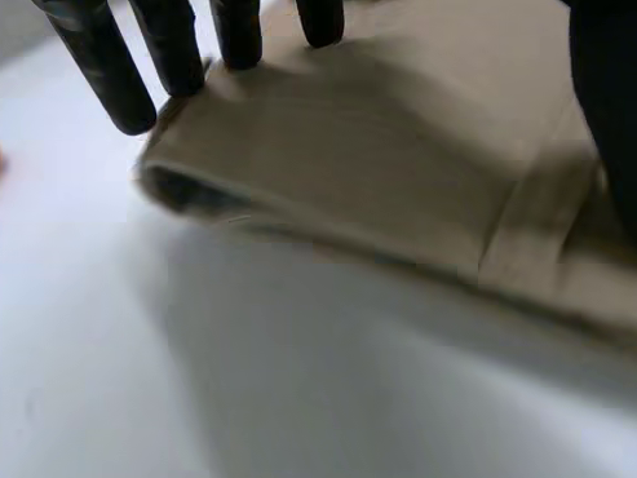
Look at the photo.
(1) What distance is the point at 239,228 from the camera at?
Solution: around 194 mm
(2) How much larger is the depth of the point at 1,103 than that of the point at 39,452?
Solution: around 285 mm
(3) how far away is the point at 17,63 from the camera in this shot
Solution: around 547 mm
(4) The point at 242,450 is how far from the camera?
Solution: around 128 mm
